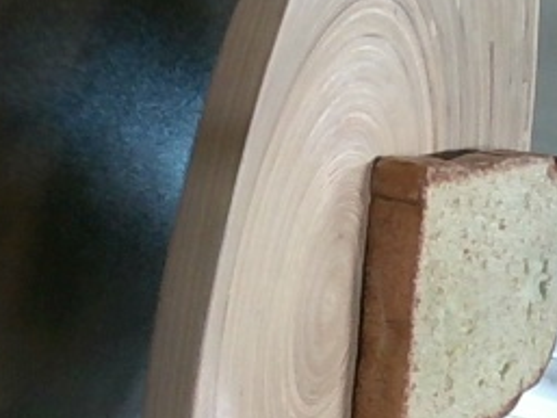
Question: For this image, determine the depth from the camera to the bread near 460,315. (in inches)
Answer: The bread near 460,315 sits about 11 in away.

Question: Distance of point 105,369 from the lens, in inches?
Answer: 7 in.

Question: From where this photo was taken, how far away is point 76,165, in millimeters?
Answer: That's 155 mm.

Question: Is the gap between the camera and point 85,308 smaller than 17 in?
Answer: yes

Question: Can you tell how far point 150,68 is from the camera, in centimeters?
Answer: 18 cm or so.

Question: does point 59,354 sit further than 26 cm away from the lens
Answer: no

